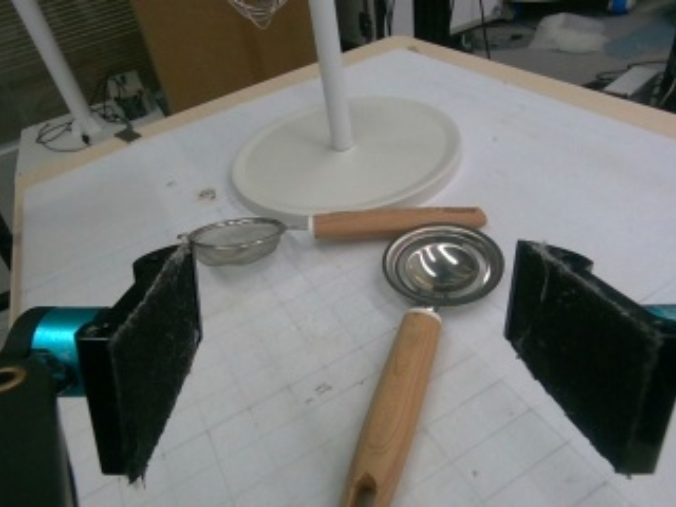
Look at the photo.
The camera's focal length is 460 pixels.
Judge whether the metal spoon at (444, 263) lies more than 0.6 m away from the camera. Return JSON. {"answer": false}
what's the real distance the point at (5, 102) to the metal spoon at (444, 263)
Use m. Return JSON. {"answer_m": 2.917}
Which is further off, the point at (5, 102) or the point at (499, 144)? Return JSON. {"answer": "point at (5, 102)"}
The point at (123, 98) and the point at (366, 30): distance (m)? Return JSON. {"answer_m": 1.170}
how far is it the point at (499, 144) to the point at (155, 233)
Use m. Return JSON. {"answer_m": 0.305}
